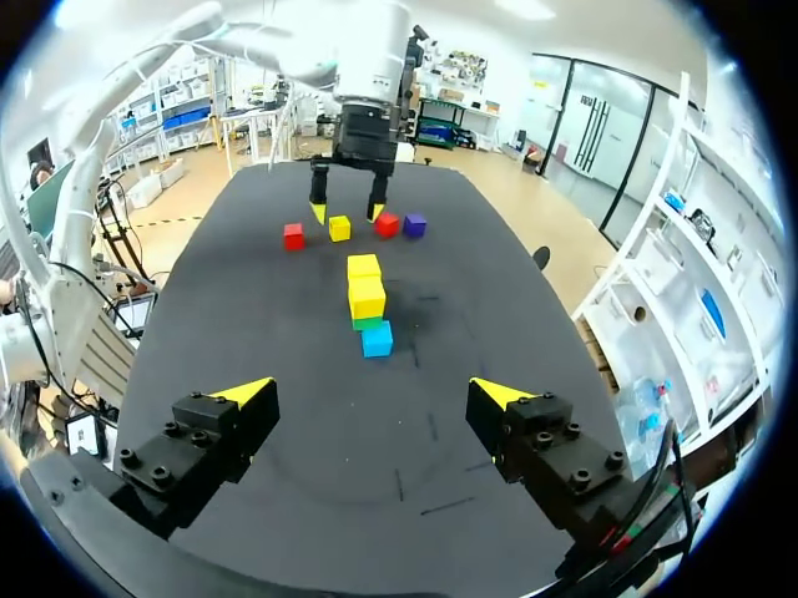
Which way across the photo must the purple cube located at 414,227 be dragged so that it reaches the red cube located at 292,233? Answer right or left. left
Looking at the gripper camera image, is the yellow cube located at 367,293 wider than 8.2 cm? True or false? False.
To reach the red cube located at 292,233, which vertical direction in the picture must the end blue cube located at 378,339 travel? up
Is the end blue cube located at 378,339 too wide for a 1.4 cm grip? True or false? True.
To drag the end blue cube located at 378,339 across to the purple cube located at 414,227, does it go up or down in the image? up
